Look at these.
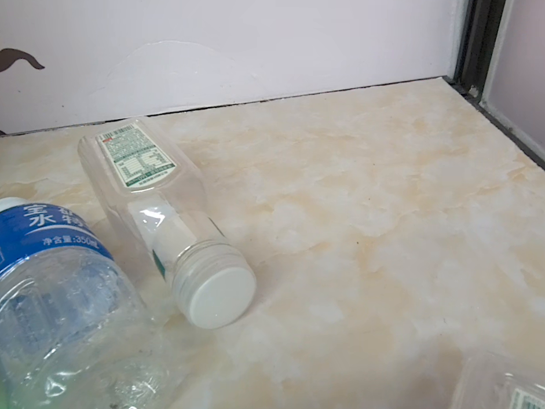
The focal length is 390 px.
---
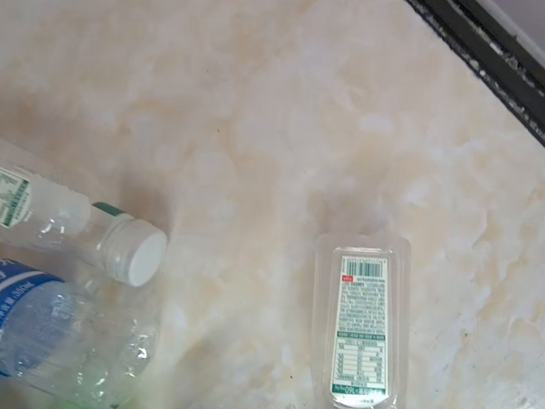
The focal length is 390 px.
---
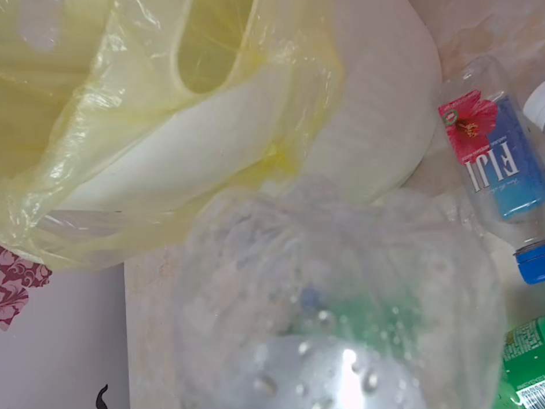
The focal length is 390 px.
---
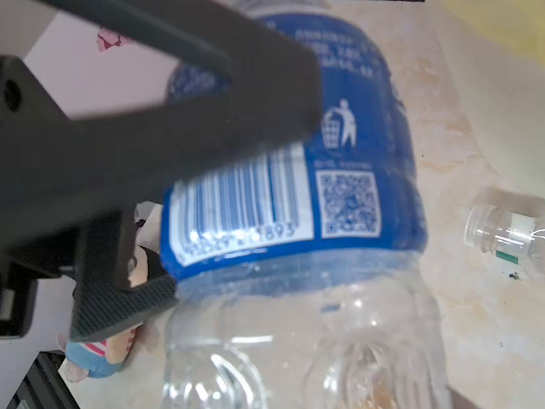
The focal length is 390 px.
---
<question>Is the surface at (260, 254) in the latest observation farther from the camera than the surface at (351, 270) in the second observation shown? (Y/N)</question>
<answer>N</answer>
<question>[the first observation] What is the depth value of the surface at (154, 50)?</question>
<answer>Around 44.5 centimeters</answer>
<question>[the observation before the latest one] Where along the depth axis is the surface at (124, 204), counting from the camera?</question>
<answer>Around 19.3 centimeters</answer>
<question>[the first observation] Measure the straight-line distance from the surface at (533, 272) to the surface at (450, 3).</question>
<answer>Around 35.0 centimeters</answer>
